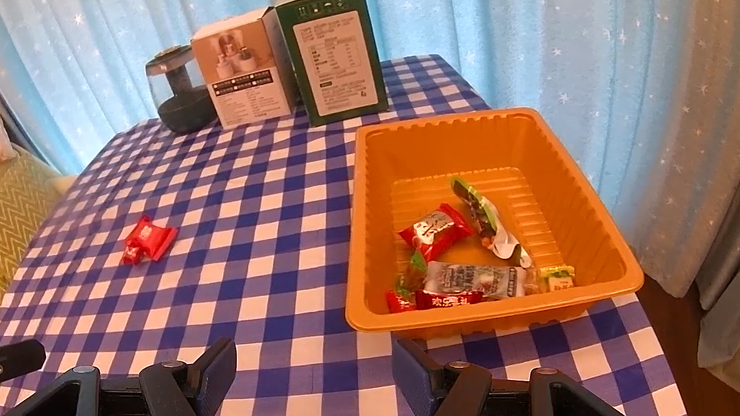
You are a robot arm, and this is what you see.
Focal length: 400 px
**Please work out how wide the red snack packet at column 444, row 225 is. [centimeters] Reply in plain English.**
3.5 cm, roughly.

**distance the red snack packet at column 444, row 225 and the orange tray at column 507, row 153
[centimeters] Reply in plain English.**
That's roughly 16.0 cm.

